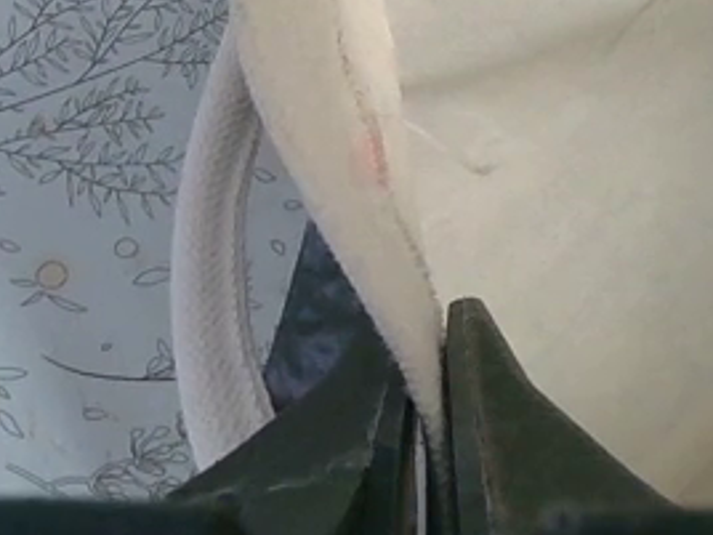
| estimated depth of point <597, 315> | 24.0 centimeters |
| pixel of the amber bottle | no amber bottle in view |
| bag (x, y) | <655, 17> |
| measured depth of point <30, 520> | 3.5 centimeters |
